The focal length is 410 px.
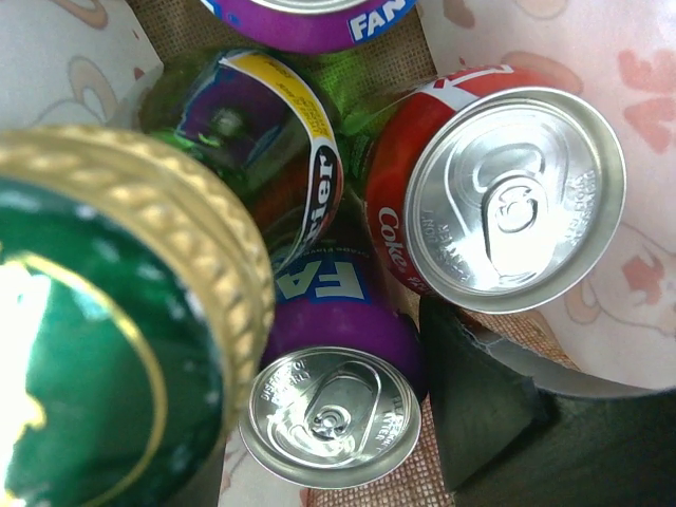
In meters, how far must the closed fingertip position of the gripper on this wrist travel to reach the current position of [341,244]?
0.02

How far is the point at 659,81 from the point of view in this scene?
9.8 centimetres

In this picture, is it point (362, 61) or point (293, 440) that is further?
point (362, 61)

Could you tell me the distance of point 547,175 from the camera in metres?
0.09

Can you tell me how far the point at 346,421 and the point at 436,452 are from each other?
0.05m

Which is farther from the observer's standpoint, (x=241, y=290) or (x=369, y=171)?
(x=369, y=171)

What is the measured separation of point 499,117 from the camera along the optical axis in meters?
0.09

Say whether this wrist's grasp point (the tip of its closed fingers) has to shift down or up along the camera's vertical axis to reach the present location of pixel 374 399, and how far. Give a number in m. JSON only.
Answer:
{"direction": "down", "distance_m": 0.024}

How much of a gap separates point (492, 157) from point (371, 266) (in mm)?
57

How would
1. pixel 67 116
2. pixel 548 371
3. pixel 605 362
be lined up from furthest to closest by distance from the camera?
1. pixel 605 362
2. pixel 67 116
3. pixel 548 371

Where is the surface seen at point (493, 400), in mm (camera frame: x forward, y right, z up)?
(80, 30, -28)

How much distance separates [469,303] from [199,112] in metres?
0.08

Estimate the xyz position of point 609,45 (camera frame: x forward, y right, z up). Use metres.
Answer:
(0.104, 0.069, 0.053)

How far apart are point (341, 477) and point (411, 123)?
10.2 centimetres

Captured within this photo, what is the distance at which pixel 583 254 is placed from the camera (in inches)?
4.01

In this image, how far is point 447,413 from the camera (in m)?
0.11

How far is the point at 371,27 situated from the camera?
0.09m

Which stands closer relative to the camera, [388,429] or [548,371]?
[548,371]

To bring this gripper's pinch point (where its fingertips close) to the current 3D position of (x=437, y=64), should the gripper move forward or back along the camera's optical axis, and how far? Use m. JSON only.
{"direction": "forward", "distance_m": 0.032}

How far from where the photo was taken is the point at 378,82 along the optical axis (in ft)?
0.61

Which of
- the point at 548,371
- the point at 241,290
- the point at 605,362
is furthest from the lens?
the point at 605,362

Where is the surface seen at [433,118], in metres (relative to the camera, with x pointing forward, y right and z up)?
(0.096, 0.022, 0.032)

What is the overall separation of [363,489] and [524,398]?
3.81 inches

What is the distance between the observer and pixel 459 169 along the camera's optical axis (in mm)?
93

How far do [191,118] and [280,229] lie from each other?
1.23 inches

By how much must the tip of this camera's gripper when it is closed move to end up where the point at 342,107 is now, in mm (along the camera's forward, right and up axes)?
(38, 4, 84)

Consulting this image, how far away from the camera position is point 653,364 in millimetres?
117
